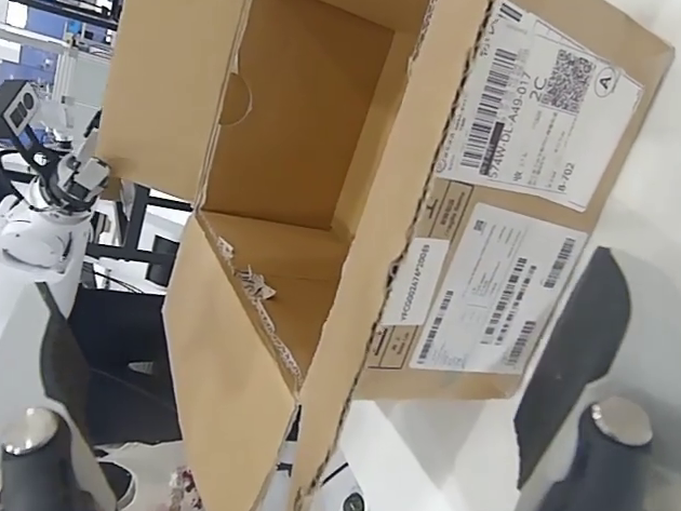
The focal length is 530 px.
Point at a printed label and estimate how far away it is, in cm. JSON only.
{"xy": [539, 122], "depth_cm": 26.4}
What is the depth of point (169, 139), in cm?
51.4
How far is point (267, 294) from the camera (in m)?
0.373
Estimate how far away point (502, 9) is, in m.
0.231
